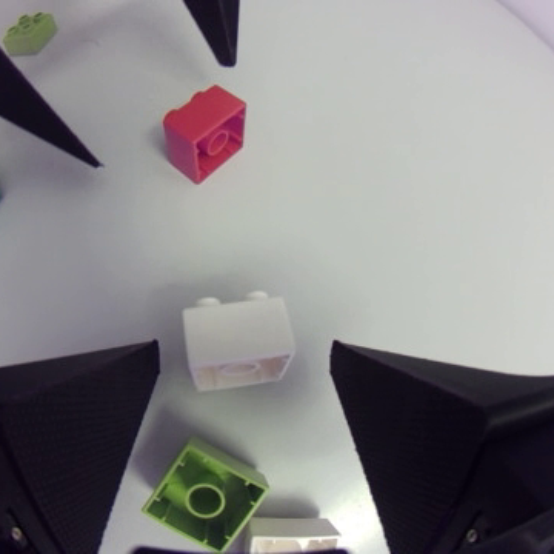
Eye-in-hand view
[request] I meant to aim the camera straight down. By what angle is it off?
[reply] 19°
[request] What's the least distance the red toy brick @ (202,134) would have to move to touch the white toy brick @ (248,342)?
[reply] 5.9 cm
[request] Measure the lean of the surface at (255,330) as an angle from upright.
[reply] 77°
